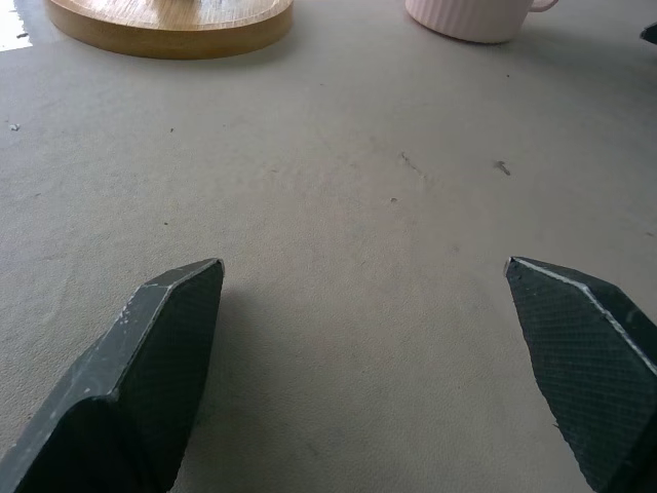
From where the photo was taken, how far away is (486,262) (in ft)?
0.400

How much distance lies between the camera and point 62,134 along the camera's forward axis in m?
0.139

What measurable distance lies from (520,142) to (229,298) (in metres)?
0.140

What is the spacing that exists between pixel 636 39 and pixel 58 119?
35.8 centimetres

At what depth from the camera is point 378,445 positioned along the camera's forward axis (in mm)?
85

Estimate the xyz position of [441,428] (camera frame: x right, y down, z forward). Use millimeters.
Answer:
(24, 39, 88)

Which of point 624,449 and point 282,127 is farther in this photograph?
point 282,127

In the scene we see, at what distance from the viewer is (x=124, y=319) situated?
66 mm

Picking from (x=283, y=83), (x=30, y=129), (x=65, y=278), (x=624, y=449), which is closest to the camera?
(x=624, y=449)

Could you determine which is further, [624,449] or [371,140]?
[371,140]

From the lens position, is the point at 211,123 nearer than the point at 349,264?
No

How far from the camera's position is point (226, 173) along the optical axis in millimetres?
134

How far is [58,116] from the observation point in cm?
14.5

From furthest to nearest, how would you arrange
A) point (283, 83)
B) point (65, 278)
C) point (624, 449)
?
point (283, 83) → point (65, 278) → point (624, 449)

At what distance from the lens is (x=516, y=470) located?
8.3cm

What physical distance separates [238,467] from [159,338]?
3.3 cm

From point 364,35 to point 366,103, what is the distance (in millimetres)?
74

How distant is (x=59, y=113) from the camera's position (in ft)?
0.479

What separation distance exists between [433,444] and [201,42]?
183 millimetres

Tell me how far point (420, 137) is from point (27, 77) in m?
0.159

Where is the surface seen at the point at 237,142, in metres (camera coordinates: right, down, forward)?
(-0.033, -0.038, 0.146)

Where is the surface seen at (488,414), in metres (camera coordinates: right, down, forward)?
(0.036, 0.037, 0.091)

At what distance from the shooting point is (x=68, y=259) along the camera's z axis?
10.6 centimetres
